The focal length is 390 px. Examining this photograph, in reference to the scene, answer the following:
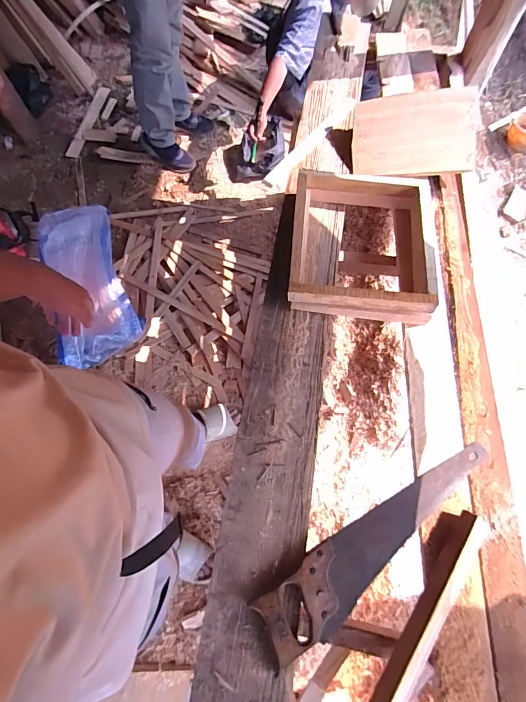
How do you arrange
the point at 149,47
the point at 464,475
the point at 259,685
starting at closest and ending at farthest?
the point at 259,685, the point at 464,475, the point at 149,47

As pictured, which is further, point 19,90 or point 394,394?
point 19,90

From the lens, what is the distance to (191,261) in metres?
1.60

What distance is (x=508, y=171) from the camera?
2.16 m

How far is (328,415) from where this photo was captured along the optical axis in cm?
120.6

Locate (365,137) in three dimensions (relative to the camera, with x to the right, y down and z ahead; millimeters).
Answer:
(253, -526, 950)

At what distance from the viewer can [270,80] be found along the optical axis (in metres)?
1.47

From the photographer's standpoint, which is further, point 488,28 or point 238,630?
point 488,28

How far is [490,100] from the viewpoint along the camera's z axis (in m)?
2.23

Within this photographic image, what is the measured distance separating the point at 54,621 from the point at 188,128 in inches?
77.42

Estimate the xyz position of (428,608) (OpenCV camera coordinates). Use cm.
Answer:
(26.4, 41.1, 61.6)

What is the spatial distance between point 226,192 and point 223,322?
25.03 inches

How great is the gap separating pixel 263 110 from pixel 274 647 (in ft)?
5.28

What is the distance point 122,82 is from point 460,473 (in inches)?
86.57

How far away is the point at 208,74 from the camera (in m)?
1.92

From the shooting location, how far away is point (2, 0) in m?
1.79

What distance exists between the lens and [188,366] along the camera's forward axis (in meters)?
1.45

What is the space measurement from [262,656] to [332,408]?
0.70 metres

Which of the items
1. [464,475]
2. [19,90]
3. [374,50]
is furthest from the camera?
[19,90]

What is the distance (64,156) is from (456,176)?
1.67 meters

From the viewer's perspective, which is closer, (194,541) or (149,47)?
(194,541)

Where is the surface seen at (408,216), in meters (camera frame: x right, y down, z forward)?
(0.343, -0.317, 0.909)

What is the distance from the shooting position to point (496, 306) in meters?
1.99
